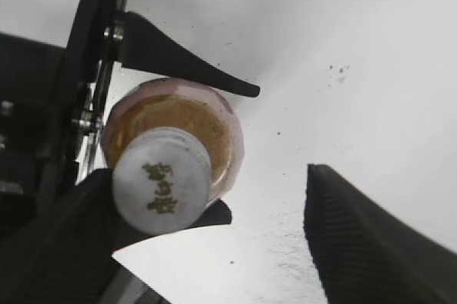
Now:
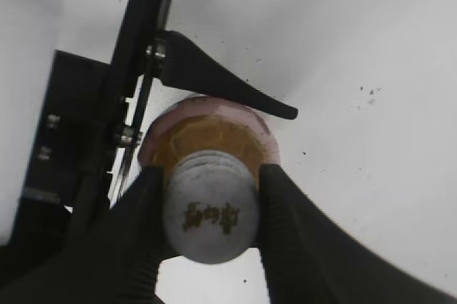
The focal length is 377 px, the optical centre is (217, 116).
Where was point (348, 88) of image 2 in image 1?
[319, 68]
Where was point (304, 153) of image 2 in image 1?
[278, 133]
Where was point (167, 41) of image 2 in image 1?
[125, 22]
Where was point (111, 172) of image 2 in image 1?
[77, 160]
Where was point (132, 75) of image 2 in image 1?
[91, 59]
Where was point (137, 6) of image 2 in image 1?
out of view
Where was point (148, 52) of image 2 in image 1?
[106, 35]
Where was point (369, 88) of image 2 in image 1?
[339, 66]
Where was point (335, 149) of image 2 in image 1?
[309, 128]
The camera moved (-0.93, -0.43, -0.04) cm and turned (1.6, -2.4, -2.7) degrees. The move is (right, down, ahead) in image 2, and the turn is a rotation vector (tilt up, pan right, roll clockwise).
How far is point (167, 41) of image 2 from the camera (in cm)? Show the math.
Match in image 1: (125, 22)
Lens distortion: small
Without the rotation = (125, 22) rotated by (-1.6, 2.4, 2.7) degrees = (146, 30)
Shift in x = 146 - 167 = -21 px
Pixels from centre = 146 - 217 = -71 px
Depth = (focal length · move right - pixels from centre · move ahead) / shift = (377 · (-0.93) - (-71) · (-0.04)) / (-21) = (-350.61 - 2.84) / (-21) = -353.45 / (-21) = 16.8 cm
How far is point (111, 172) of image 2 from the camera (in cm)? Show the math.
Match in image 1: (77, 160)
Lens distortion: small
Without the rotation = (77, 160) rotated by (-1.6, 2.4, 2.7) degrees = (92, 164)
Shift in x = 92 - 111 = -19 px
Pixels from centre = 92 - 217 = -125 px
Depth = (focal length · move right - pixels from centre · move ahead) / shift = (377 · (-0.93) - (-125) · (-0.04)) / (-19) = (-350.61 - 5) / (-19) = -355.61 / (-19) = 18.7 cm
